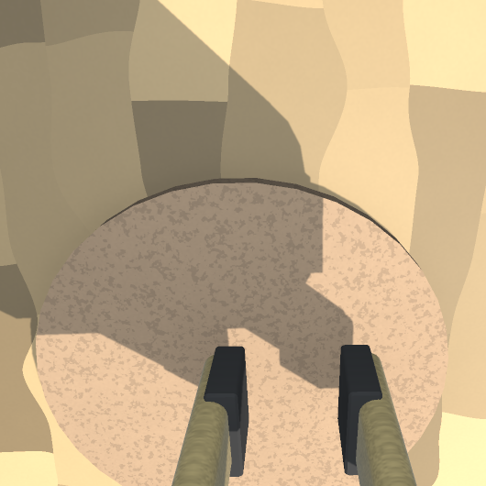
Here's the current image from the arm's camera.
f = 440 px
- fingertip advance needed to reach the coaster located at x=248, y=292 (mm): 7
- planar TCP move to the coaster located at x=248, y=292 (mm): 10 left and 20 up
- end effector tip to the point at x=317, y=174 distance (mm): 48
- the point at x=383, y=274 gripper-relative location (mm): 21 right, 24 up and 8 forward
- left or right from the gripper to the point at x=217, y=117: left
